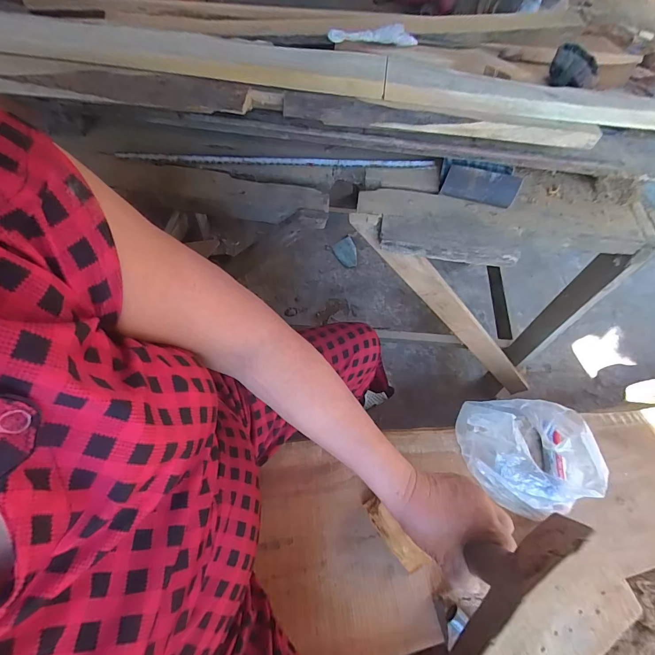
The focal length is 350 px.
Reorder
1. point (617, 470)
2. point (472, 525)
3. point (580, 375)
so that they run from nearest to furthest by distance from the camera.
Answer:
point (472, 525)
point (617, 470)
point (580, 375)

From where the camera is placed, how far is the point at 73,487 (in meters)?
0.163

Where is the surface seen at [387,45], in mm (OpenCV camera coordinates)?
(80, -378, 470)

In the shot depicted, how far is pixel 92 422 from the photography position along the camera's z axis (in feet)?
0.519

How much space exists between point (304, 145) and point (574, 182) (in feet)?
1.423

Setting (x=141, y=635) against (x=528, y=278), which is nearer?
(x=141, y=635)

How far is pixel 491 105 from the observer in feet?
1.410

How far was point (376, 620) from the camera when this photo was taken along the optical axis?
450 mm

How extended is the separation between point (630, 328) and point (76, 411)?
1579 millimetres

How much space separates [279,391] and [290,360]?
3.2cm

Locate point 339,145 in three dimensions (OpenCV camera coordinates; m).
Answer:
(0.018, -0.265, 0.510)

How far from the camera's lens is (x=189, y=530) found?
0.779 feet

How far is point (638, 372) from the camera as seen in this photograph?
1126mm

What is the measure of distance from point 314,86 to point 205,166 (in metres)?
0.211

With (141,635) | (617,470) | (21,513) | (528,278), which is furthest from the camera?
(528,278)

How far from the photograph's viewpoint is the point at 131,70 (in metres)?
0.457

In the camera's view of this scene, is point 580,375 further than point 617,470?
Yes

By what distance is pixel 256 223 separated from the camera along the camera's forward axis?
0.524 meters

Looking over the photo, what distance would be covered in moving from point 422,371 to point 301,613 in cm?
74.4

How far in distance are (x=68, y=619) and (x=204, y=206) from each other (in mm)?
473

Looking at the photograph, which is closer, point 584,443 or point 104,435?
point 104,435

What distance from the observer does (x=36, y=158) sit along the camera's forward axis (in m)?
0.152

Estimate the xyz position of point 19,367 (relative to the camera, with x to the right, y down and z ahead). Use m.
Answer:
(-0.116, 0.015, 0.132)
